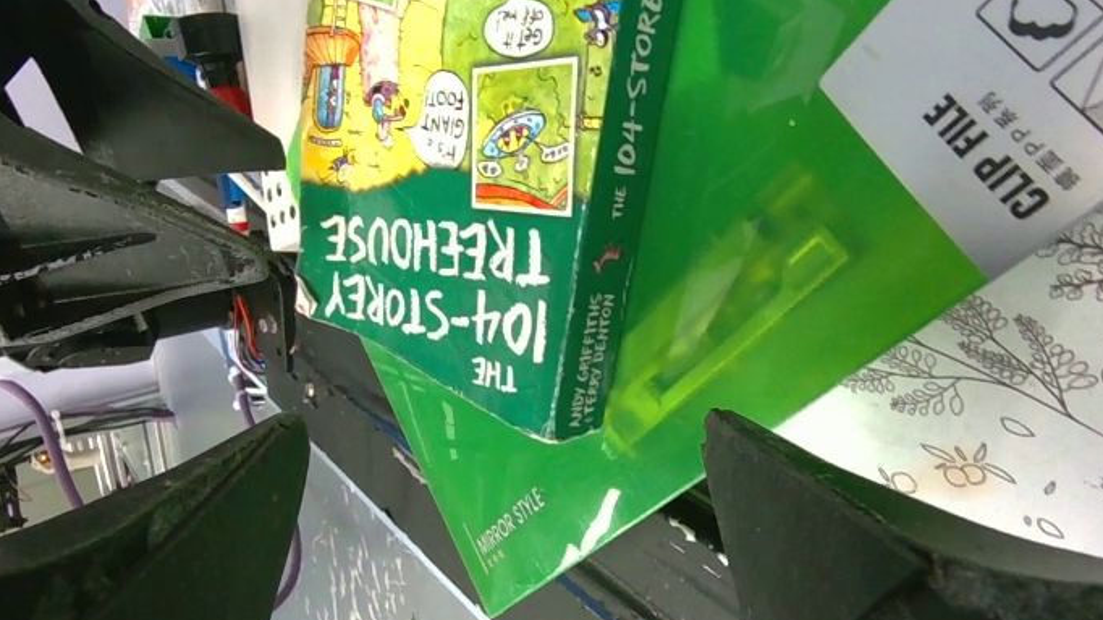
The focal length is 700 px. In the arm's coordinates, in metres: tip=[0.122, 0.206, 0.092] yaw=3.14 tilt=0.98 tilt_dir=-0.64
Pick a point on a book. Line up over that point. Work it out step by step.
Book: at (489, 50)
Going straight down, the gripper lands at: (697, 351)
Error right in the picture: about -0.055 m
Error up in the picture: about 0.077 m
Picture right, in the arm's axes = (cos(yaw), sin(yaw)) = (cos(3.14), sin(3.14)) = (-1.000, 0.002)
Picture up, in the arm's axes = (-sin(yaw), cos(yaw)) = (-0.002, -1.000)
Move = error right * picture right + error up * picture up = -0.055 * (-1.000, 0.002) + 0.077 * (-0.002, -1.000) = (0.055, -0.077) m
Goal = tip + move = (0.122, 0.206) + (0.055, -0.077) = (0.177, 0.129) m
Length of the move = sqrt(0.055^2 + (-0.077)^2) = 0.095 m
Lined up before the move (within 0.02 m)? 0.095 >= 0.02, so no
